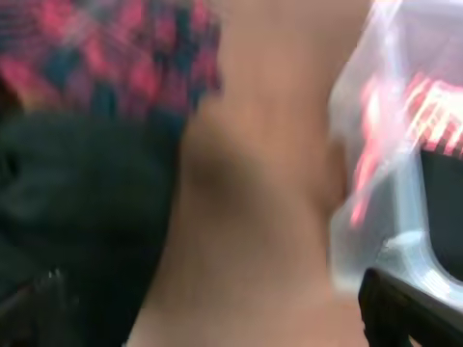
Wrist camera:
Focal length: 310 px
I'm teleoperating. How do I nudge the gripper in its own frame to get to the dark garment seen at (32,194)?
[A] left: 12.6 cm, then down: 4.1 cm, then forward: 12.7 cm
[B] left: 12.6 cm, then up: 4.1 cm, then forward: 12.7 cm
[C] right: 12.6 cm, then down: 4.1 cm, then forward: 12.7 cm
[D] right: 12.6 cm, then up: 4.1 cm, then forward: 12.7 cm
A
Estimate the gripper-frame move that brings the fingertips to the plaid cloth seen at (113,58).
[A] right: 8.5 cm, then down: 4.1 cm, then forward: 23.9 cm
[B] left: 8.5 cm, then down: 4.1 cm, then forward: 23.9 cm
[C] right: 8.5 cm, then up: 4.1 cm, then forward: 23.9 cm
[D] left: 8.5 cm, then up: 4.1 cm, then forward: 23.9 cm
D
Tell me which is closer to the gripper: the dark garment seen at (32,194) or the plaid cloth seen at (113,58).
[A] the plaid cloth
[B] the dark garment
B
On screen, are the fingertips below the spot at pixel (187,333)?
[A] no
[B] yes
A
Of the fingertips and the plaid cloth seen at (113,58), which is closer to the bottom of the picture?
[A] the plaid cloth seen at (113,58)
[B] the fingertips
B
